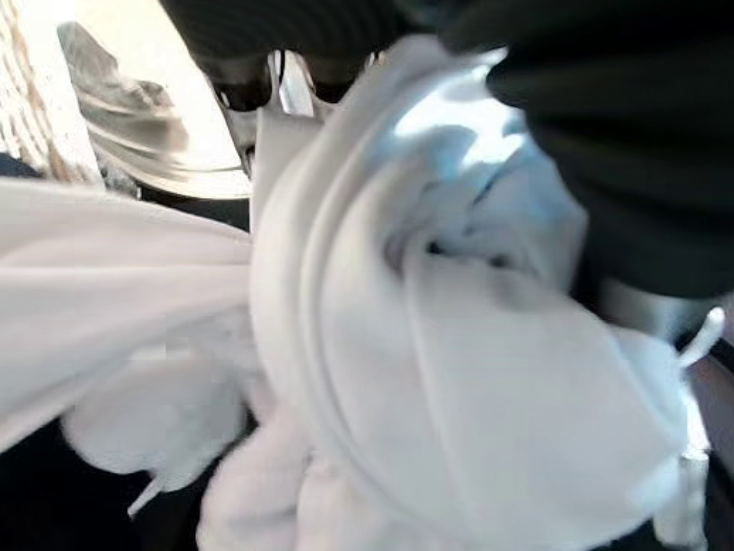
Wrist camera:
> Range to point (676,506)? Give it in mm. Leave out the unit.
133
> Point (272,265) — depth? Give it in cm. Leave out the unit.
8.5
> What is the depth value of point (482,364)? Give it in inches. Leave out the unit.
3.1
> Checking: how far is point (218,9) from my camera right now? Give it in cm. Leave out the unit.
7.3
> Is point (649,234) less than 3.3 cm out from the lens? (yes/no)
no
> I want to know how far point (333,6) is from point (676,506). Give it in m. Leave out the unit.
0.162
